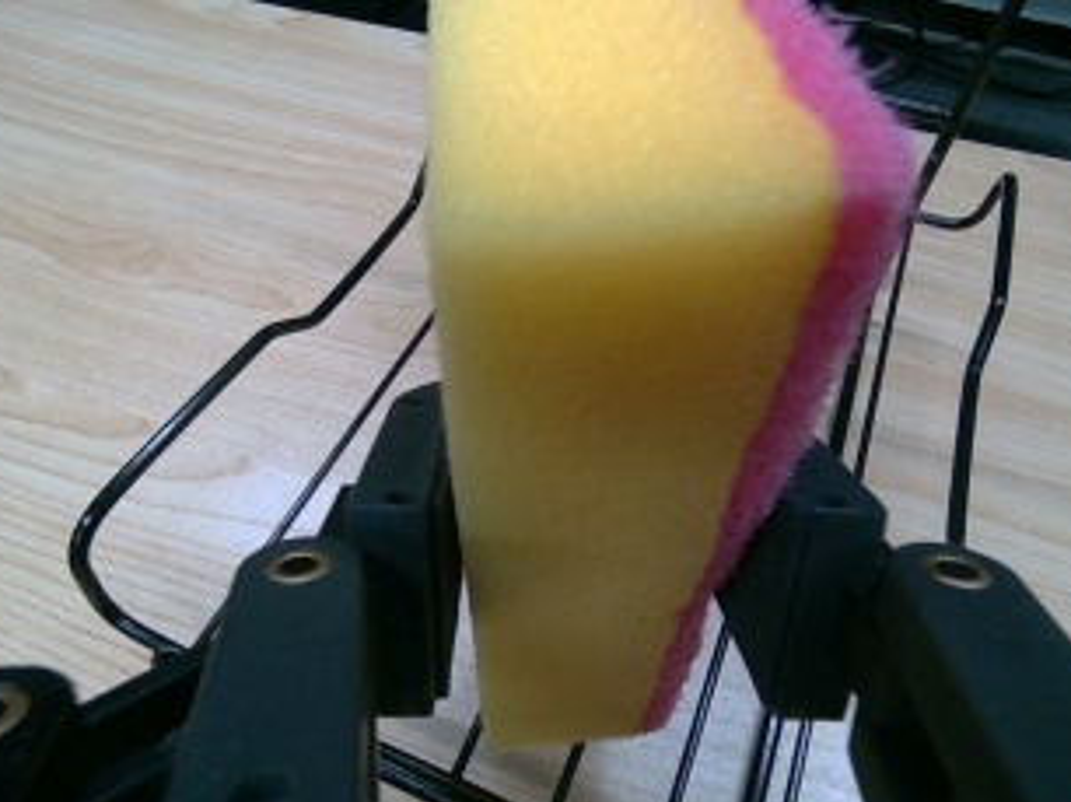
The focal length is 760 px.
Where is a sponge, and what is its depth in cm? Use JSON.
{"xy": [673, 162], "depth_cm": 4.1}
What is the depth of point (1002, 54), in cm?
155.3
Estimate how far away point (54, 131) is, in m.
0.307
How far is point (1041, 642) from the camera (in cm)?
6.1
